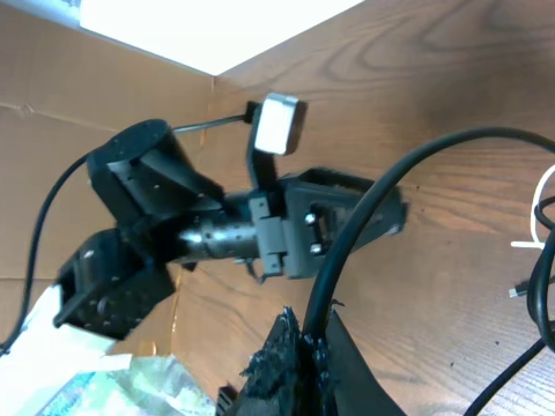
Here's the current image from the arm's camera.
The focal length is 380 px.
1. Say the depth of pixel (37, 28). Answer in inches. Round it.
The distance from the camera to pixel (37, 28) is 34 inches.
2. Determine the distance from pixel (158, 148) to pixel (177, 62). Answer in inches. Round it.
Pixel (158, 148) and pixel (177, 62) are 34 inches apart.
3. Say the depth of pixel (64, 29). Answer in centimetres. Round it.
Pixel (64, 29) appears at a camera distance of 90 centimetres.
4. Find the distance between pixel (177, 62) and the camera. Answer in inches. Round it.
Pixel (177, 62) sits 41 inches from the camera.
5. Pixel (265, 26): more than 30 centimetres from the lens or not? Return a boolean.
True
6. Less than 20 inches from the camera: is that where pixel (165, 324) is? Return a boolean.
False
